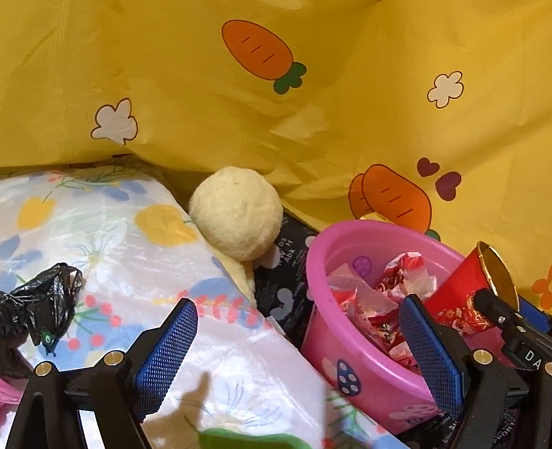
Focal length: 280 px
What's the distance from my viewpoint to the spot at pixel (423, 47)?
The range from the camera to the spot at pixel (423, 47) is 339 millimeters.
How far from the camera would you say the spot at pixel (484, 428) is?
The camera sees the spot at pixel (484, 428) at a depth of 37 millimeters.
what depth is the spot at pixel (340, 80) at
The range from the camera to the spot at pixel (340, 80) is 455 millimeters.
How far is the spot at pixel (421, 216) from where the picture was taken?
The range from the camera to the spot at pixel (421, 216) is 429 millimeters.
Find the distance between the spot at pixel (261, 189) and the camera.
The spot at pixel (261, 189) sits 397 millimeters from the camera.
Can you measure the spot at pixel (340, 80) to the spot at pixel (484, 428)?
The estimated distance from the spot at pixel (484, 428) to the spot at pixel (340, 80) is 525 millimeters.
Say whether the spot at pixel (101, 94) sits closer to the lens than the spot at pixel (117, 150) does.
Yep
how far is it the spot at pixel (423, 47) to the spot at pixel (261, 189)
The direct distance between the spot at pixel (423, 47) and the spot at pixel (261, 189) works out to 352 millimeters.
